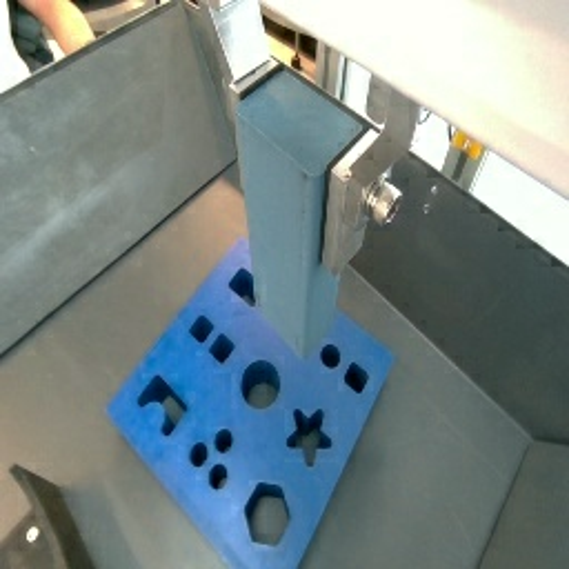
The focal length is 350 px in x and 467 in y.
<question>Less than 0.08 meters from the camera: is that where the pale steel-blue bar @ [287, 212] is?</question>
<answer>No.</answer>
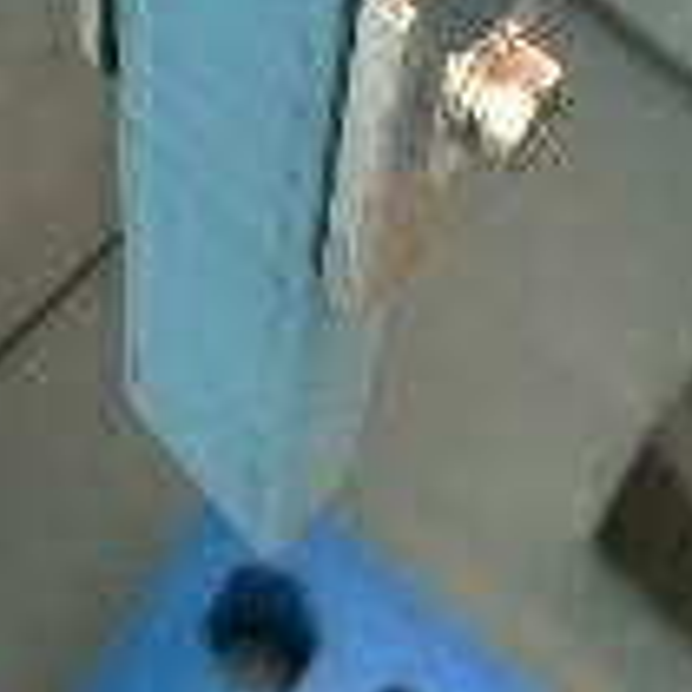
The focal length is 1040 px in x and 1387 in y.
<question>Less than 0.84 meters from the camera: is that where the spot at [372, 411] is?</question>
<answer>Yes.</answer>
